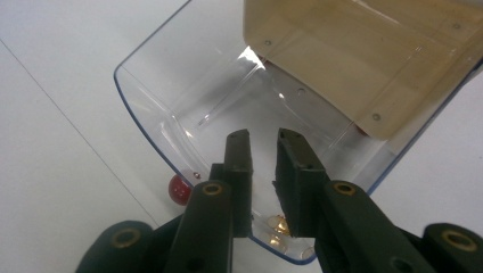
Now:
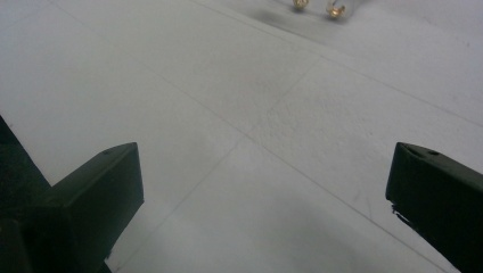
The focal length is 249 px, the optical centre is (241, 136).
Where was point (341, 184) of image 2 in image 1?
out of view
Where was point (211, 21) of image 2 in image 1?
[99, 193]
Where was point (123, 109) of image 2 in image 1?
out of view
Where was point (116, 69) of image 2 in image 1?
out of view
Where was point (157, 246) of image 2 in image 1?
out of view
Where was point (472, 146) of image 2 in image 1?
out of view
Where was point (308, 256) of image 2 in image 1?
out of view
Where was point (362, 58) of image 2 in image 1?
out of view
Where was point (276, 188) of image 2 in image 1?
out of view
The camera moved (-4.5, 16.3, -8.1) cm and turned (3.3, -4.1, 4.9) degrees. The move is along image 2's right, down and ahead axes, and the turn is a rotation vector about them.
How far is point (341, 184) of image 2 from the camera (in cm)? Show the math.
Match in image 1: out of view, so can't triangulate
Depth by eye: about 14.3 cm
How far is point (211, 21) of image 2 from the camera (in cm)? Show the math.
Match in image 1: (99, 193)
Lens distortion: small
Corrected for the turn = (99, 193) rotated by (-3.3, 4.1, -4.9) degrees = (125, 217)
Disparity in y = 217 - 21 = 196 px
Pixels from centre = 217 - 136 = 81 px
Depth = (focal length * move down - pixels from centre * move ahead) / disparity = (249 * 16.3 - 81 * (-8.1)) / 196 = (4058.7 - (-656.1)) / 196 = 4714.8 / 196 = 24.1 cm
